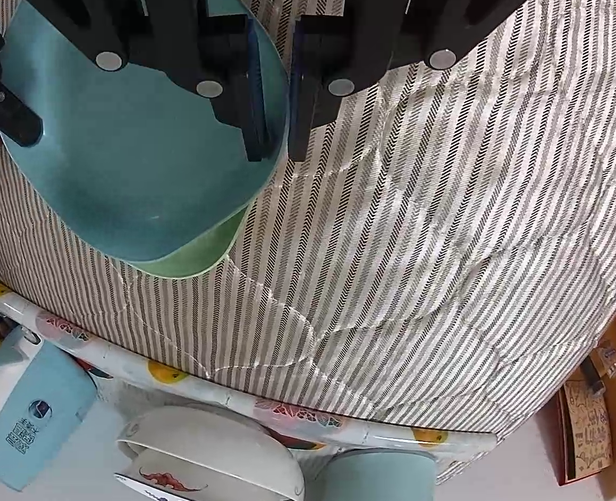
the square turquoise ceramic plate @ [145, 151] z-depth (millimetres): 137
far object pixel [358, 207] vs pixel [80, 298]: pixel [80, 298]
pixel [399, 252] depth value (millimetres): 180
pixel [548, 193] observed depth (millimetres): 148
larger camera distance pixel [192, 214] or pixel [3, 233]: pixel [3, 233]
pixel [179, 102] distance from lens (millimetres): 126
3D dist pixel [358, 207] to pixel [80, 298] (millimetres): 256
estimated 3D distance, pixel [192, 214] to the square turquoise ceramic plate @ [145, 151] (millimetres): 41
